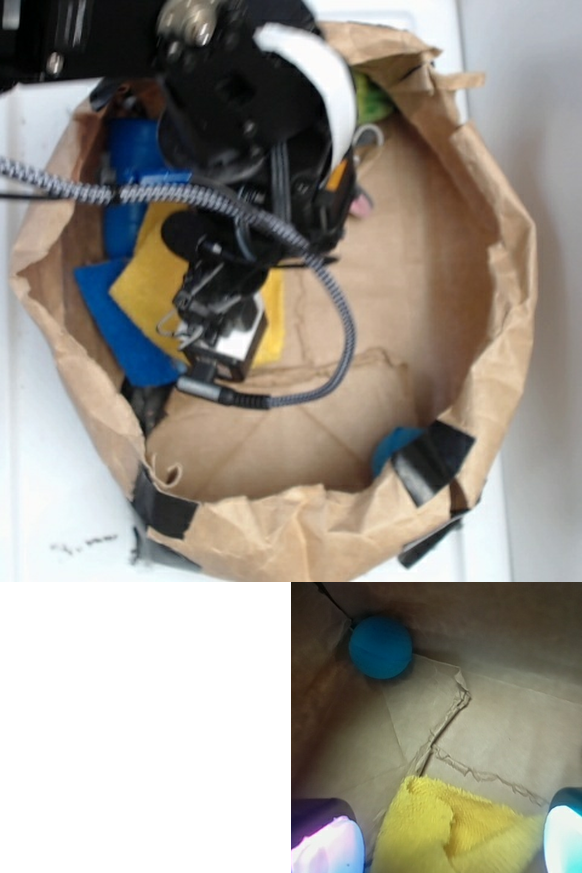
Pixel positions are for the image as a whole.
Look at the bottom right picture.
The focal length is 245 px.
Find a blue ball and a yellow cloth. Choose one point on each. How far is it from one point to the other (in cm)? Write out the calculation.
Blue ball: at (381, 648), depth ≈ 14.9 cm
Yellow cloth: at (452, 841), depth ≈ 9.8 cm
Gap across the image ≈ 10.4 cm
Depth gap = 14.9 − 9.8 = 5.1 cm
Straight-line distance = √(gap across the image² + depth gap²) = √(10.4² + 5.1²) = 11.6 cm
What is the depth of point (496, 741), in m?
0.15
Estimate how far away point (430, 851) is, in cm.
9.6
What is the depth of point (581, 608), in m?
0.12
